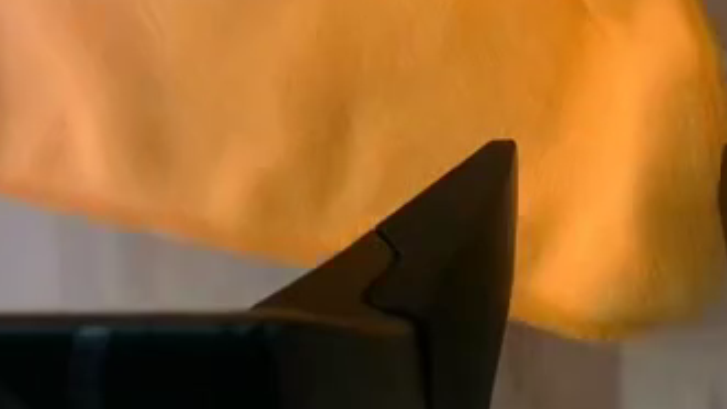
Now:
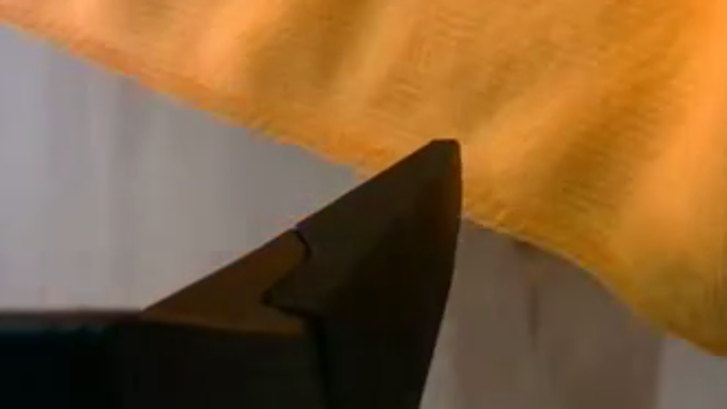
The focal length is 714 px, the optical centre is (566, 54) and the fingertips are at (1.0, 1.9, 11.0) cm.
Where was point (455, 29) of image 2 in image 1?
[421, 147]
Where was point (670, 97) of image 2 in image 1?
[595, 164]
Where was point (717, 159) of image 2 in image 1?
[639, 198]
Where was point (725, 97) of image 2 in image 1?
[641, 150]
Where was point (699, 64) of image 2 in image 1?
[620, 130]
